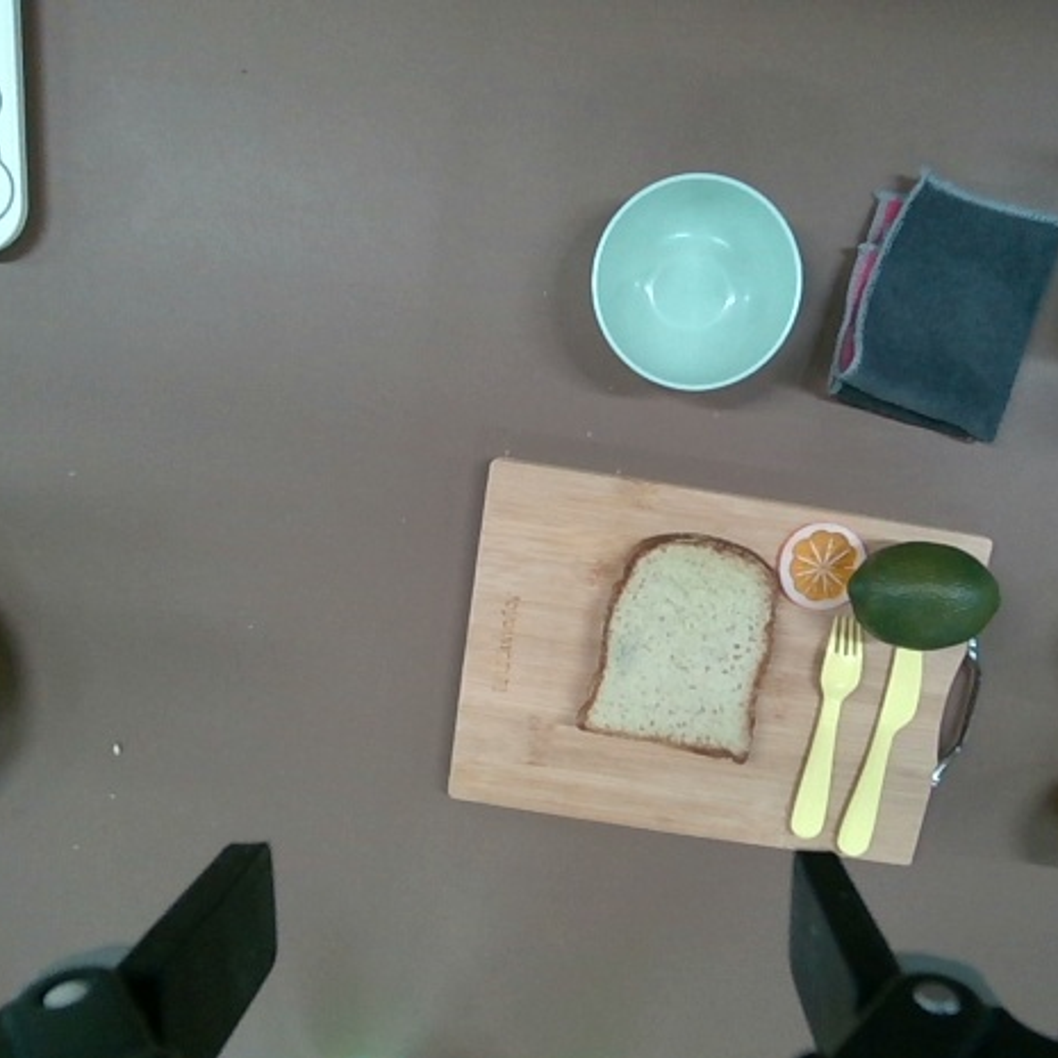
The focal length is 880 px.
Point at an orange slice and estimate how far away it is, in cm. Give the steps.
Pixel: (824, 556)
Opposite edges: (801, 606), (835, 524)
Apparent size = √((835 - 801)² + (606 - 524)²) = 89 px
Physical size ≈ 5.7 cm
Depth = focal length · physical size / apparent size = 880 · 5.7 / 89 = 56.4 cm
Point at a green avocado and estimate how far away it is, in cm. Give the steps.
Pixel: (924, 597)
Opposite edges: (852, 596), (999, 596)
Apparent size = 999 - 852 = 147 px
Physical size ≈ 8.4 cm
Depth = focal length · physical size / apparent size = 880 · 8.4 / 147 = 50.3 cm
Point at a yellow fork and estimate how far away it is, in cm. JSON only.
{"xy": [845, 647], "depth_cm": 57.1}
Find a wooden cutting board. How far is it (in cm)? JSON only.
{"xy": [560, 529], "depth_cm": 56.8}
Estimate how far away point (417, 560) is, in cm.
58.9
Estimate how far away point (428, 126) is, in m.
0.536
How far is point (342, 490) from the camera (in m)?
0.580
